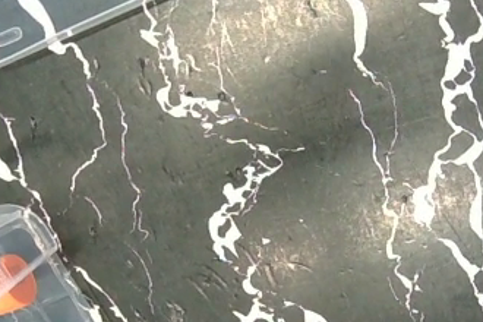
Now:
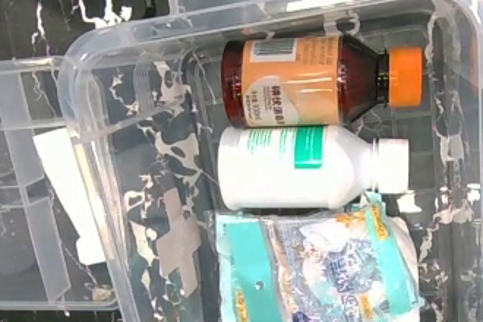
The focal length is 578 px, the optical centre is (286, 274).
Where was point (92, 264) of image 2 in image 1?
out of view
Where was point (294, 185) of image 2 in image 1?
out of view
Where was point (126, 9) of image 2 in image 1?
out of view
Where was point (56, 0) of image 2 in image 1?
out of view
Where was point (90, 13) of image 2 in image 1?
out of view
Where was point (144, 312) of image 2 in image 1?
out of view
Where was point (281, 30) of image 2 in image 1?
out of view
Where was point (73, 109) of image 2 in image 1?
out of view
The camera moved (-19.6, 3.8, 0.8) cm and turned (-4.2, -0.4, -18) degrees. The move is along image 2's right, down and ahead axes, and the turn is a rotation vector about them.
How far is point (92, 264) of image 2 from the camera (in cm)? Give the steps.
In image 1: out of view, so can't triangulate
Depth by eye ≈ 37.9 cm
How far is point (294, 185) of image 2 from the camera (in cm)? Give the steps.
In image 1: out of view, so can't triangulate
Depth by eye ≈ 30.2 cm
